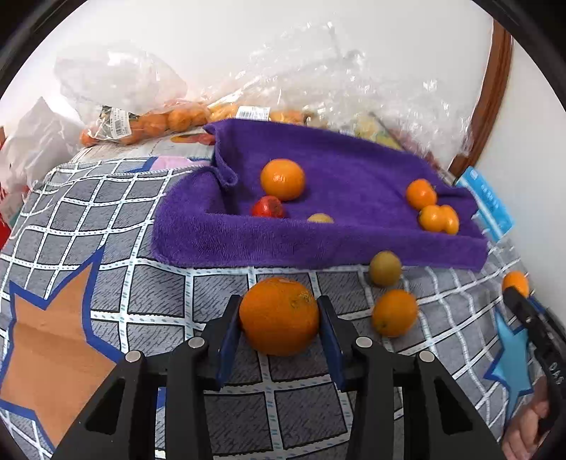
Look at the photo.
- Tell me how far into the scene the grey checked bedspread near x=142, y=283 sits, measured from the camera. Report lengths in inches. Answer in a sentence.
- Measured from the camera, the grey checked bedspread near x=142, y=283 is 4.5 in away.
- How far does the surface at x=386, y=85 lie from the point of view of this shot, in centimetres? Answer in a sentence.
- The surface at x=386, y=85 sits 27.1 cm from the camera.
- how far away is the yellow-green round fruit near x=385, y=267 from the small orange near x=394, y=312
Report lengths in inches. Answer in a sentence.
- The straight-line distance between the small orange near x=394, y=312 and the yellow-green round fruit near x=385, y=267 is 1.5 in.
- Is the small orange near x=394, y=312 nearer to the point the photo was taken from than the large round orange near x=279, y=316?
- no
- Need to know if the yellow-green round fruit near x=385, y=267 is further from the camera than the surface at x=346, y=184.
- no
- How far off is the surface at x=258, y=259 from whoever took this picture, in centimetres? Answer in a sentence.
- From the viewpoint of this photo, the surface at x=258, y=259 is 14.3 cm away.
